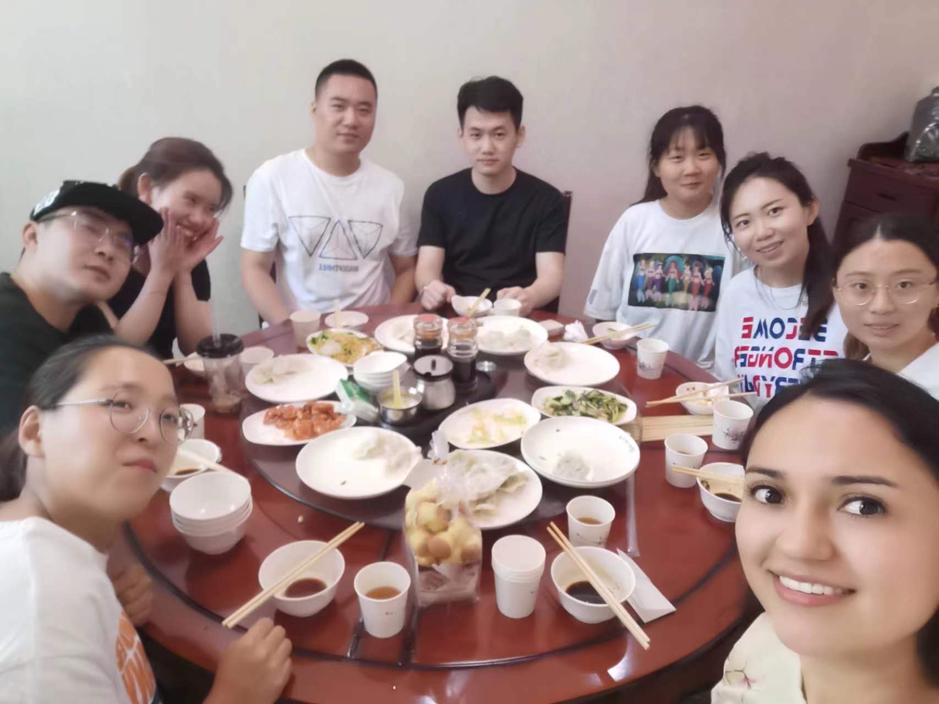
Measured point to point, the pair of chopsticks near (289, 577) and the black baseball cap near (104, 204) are 77.6 centimeters apart.
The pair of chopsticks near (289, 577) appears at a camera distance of 94.3 centimeters.
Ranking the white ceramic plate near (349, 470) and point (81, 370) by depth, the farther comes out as the white ceramic plate near (349, 470).
